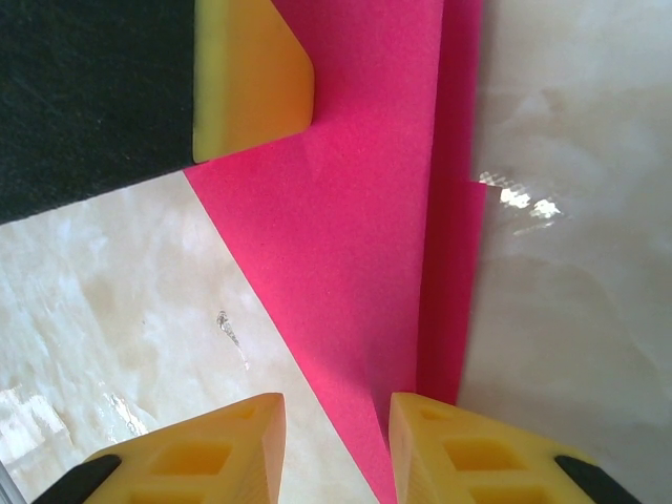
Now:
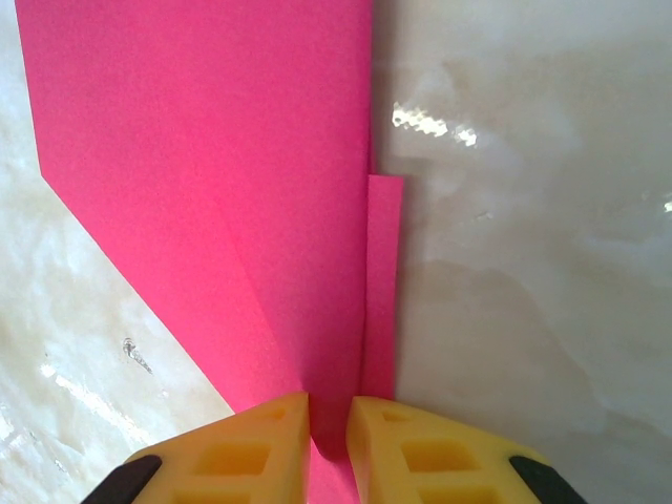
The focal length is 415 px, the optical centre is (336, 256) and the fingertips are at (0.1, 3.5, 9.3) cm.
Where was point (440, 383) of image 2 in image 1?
[511, 368]
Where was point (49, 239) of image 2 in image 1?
[170, 221]
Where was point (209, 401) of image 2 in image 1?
[287, 374]
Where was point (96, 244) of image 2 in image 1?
[211, 227]
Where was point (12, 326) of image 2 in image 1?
[118, 295]
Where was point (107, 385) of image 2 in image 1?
[193, 354]
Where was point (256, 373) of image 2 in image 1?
[336, 351]
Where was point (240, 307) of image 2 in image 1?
[331, 291]
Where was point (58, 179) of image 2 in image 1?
[195, 172]
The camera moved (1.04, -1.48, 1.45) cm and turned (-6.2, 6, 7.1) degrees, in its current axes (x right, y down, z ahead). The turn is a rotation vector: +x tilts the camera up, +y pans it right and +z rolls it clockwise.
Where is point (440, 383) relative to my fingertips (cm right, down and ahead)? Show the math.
Match in image 1: (511, 368)
Lens distortion: small
Without the rotation = (511, 368) rotated by (6.2, -6, -7.1) degrees = (468, 299)
Shift in y = 299 - 383 = -84 px
Pixels from centre = 299 - 256 = 43 px
Depth = (focal length * move down - pixels from centre * move ahead) / shift = (415 * (-1.48) - 43 * 1.45) / (-84) = (-614.2 - 62.35) / (-84) = -676.55 / (-84) = 8.1 cm
Right of the camera = (x - centre x) * depth / focal length = (440 - 336) * 8.1 / 415 = 2.0 cm
Down from the camera = (y - centre y) * depth / focal length = (383 - 256) * 8.1 / 415 = 2.5 cm
From the fingertips = (right, down, depth) - fingertips = (2.0, 2.5, 8.1) - (0.1, 3.5, 9.3) = (1.9, -1.0, -1.2) cm
Between the fingers? maybe
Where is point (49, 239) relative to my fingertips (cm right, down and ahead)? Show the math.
Match in image 1: (170, 221)
Lens distortion: small
Without the rotation = (170, 221) rotated by (6.2, -6, -7.1) degrees = (108, 197)
Shift in x = 108 - 49 = 59 px
Pixels from centre = 108 - 336 = -228 px
Depth = (focal length * move right - pixels from centre * move ahead) / shift = (415 * 1.04 - (-228) * 1.45) / 59 = (431.6 - (-330.6)) / 59 = 762.2 / 59 = 12.9 cm
Right of the camera = (x - centre x) * depth / focal length = (49 - 336) * 12.9 / 415 = -8.9 cm
Down from the camera = (y - centre y) * depth / focal length = (239 - 256) * 12.9 / 415 = -0.5 cm
From the fingertips = (right, down, depth) - fingertips = (-8.9, -0.5, 12.9) - (0.1, 3.5, 9.3) = (-9.0, -4.0, 3.6) cm
Between the fingers? no
